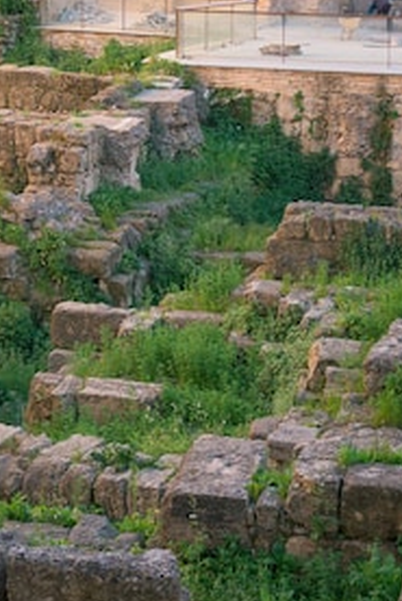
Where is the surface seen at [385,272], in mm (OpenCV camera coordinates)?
(1666, -258, 14037)

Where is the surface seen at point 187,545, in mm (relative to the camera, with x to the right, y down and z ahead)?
(-75, 1367, 8772)

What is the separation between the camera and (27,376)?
44.7 ft

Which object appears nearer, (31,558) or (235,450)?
(31,558)

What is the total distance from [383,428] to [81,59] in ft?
46.5

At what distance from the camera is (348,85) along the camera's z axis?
20.5 m

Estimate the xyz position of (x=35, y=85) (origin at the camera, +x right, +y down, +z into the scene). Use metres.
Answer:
(-2.21, -2.88, 20.55)

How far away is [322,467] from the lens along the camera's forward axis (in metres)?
8.79

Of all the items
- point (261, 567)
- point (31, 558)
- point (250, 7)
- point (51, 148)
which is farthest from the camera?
point (250, 7)

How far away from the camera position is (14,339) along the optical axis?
1444 centimetres

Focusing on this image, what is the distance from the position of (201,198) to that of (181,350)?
6.09 m

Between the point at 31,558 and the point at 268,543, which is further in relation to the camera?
the point at 268,543

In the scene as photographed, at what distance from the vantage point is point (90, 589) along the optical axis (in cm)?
655

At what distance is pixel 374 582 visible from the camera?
310 inches

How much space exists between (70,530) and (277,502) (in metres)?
1.18

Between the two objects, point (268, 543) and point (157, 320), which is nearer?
point (268, 543)

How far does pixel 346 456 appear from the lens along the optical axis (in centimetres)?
886

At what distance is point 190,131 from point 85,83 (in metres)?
1.72

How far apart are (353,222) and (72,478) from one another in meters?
5.27

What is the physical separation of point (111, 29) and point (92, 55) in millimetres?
517

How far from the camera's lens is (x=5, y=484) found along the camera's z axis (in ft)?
33.1

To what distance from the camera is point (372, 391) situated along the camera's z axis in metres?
10.5

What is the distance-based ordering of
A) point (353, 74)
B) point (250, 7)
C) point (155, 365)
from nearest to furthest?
point (155, 365), point (353, 74), point (250, 7)
